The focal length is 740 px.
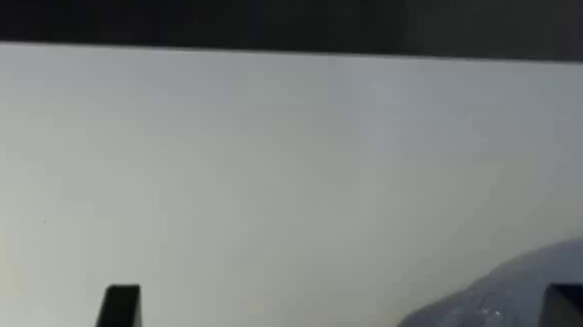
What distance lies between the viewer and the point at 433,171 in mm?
515

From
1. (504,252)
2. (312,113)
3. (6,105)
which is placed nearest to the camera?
(6,105)

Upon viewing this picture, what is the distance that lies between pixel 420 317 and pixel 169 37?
0.832 metres

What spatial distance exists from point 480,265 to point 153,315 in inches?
9.00

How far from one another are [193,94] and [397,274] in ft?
0.609

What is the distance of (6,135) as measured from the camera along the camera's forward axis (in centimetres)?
45.9

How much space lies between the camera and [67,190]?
46.9 centimetres

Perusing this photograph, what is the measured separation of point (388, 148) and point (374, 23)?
812mm

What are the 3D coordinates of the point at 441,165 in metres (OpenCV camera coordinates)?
(0.100, 0.002, 0.516)

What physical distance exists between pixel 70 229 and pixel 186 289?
87 mm

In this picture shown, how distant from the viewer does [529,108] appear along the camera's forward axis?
1.720 ft

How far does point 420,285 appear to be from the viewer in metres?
0.519

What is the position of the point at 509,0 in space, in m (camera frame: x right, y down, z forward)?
(0.360, -0.269, 1.321)

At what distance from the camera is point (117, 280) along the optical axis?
480 millimetres

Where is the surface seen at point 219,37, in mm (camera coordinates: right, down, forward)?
(-123, -208, 1246)

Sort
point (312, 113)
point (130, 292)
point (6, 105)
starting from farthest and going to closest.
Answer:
point (312, 113) → point (6, 105) → point (130, 292)

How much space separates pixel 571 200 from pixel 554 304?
0.399 metres

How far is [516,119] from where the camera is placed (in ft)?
1.717

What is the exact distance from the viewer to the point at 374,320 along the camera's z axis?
0.516 m

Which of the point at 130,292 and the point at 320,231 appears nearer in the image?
the point at 130,292

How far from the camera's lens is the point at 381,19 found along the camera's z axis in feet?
4.221

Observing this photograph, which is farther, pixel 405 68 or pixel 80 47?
pixel 405 68

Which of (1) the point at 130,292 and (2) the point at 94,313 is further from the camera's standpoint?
(2) the point at 94,313
